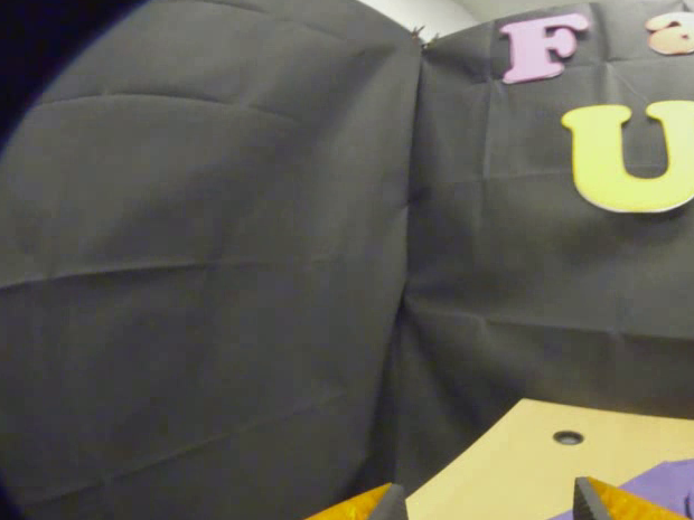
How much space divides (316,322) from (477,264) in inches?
16.75

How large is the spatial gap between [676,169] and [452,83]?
79.3 centimetres

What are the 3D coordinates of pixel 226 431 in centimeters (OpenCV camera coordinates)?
(-28.4, 36.6, 64.5)

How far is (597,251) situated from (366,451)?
823 millimetres

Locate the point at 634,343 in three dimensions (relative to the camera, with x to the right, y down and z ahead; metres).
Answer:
(0.532, 0.168, 0.494)

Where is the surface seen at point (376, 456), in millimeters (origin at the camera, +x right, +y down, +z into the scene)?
(41, 618, 872)

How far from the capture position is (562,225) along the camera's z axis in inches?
26.49

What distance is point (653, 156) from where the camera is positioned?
0.531 meters

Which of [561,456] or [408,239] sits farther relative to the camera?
[408,239]

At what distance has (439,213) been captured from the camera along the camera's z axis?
38.62 inches

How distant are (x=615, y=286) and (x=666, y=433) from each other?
345 mm

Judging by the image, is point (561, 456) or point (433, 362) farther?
point (433, 362)

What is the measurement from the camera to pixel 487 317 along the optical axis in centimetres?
78.5

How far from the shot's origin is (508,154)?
2.723 ft

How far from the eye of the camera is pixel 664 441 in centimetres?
31.0

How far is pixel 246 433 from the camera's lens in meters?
0.670

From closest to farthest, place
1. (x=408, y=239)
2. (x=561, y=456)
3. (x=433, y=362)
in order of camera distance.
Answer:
1. (x=561, y=456)
2. (x=433, y=362)
3. (x=408, y=239)

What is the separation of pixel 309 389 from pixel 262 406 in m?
0.132

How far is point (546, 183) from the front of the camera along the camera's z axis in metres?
0.727

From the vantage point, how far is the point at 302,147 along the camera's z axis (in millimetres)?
890

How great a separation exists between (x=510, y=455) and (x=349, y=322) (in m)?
0.576

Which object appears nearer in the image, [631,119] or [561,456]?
[561,456]

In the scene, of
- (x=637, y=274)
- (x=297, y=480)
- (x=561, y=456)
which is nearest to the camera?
(x=561, y=456)
